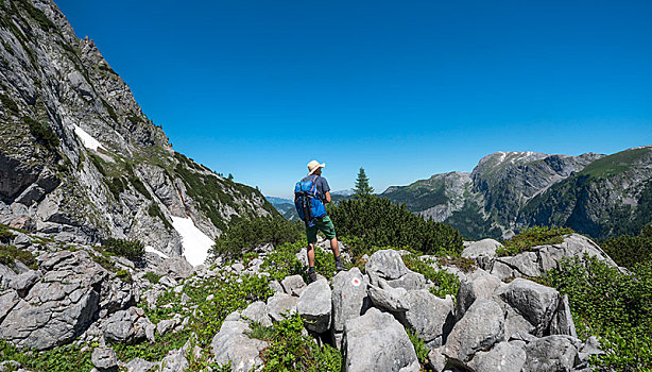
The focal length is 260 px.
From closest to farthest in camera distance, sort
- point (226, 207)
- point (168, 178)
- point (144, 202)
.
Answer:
point (144, 202) → point (168, 178) → point (226, 207)

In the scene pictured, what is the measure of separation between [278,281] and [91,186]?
134 ft

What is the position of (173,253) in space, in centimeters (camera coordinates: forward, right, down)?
(4531, -2696, 1193)

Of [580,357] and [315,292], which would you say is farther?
[315,292]

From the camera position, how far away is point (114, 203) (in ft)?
133

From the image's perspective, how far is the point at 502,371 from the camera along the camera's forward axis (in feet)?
13.1

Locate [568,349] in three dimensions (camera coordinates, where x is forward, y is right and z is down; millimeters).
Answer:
(3980, 3772, 2534)

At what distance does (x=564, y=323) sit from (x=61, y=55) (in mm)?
89745

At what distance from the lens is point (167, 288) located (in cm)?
1202

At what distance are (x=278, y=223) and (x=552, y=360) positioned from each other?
15.0m

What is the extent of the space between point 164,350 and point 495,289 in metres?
8.64

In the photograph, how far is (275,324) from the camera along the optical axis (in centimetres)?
548

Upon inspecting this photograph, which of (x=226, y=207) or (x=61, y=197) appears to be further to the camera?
(x=226, y=207)

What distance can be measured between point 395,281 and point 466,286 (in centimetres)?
177

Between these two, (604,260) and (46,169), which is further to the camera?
(46,169)

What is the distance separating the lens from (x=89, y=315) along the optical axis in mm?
8031

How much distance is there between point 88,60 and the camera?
73.7 m

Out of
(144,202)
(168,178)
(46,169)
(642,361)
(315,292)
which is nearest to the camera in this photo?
(642,361)

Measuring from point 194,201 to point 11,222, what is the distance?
44451 mm

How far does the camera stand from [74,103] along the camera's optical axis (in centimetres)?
5700

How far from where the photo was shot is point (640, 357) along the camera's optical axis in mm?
3713

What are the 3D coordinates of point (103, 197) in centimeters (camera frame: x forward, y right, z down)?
(3772, -3277, 164)

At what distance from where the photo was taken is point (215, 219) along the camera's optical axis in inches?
2522
